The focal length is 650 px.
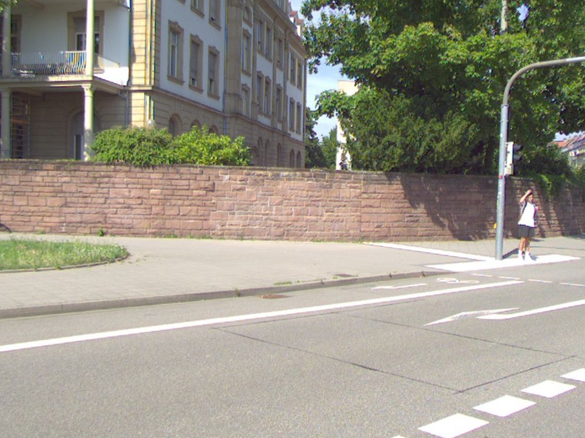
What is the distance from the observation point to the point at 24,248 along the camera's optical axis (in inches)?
543

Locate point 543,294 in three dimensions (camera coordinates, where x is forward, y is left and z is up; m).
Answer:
(11.25, -4.27, -1.24)

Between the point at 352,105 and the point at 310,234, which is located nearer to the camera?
the point at 310,234

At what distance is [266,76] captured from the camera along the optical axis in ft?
164

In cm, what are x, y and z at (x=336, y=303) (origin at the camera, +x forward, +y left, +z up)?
(997, -67, -123)

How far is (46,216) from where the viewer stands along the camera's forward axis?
19607mm

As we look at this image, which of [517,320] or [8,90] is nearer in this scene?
[517,320]

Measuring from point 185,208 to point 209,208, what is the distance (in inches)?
28.9

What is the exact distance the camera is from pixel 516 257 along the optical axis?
1858cm

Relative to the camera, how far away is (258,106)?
161ft

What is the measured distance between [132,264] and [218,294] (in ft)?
9.74

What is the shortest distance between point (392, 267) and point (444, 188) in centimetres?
990

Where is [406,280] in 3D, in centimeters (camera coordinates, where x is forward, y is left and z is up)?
(1302, -226, -118)

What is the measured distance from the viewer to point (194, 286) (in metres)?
10.7

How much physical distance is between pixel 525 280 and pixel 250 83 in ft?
116

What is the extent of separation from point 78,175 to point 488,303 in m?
13.6

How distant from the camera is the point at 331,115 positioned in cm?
2491

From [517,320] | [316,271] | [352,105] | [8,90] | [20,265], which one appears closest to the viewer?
[517,320]

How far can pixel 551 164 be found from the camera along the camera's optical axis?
2995 centimetres

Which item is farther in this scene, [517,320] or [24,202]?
[24,202]

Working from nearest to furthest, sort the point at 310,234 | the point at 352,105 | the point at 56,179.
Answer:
1. the point at 56,179
2. the point at 310,234
3. the point at 352,105

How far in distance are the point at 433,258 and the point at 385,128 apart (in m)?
5.82

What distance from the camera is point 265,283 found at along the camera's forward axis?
11.4 metres
